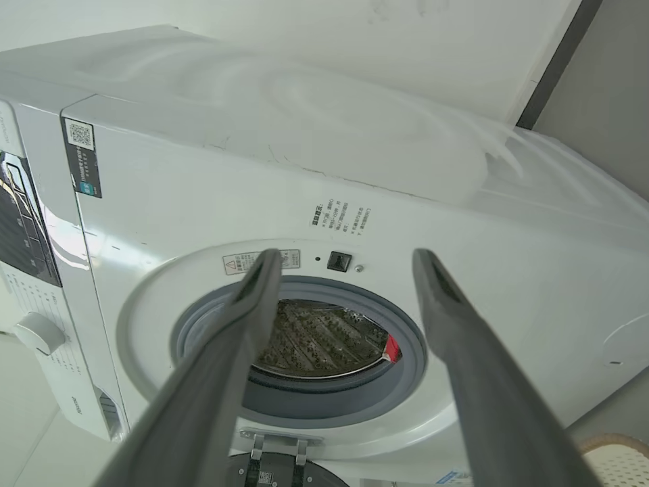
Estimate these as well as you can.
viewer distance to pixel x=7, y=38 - 70.2 centimeters
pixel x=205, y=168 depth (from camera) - 27.0 centimeters
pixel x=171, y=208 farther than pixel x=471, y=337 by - 21.7 centimeters
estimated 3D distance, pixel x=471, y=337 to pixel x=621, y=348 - 47.3 centimeters
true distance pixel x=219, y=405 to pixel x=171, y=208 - 25.9 centimeters
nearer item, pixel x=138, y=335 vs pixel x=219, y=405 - Pixel x=219, y=405
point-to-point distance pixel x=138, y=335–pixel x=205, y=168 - 26.9 centimeters
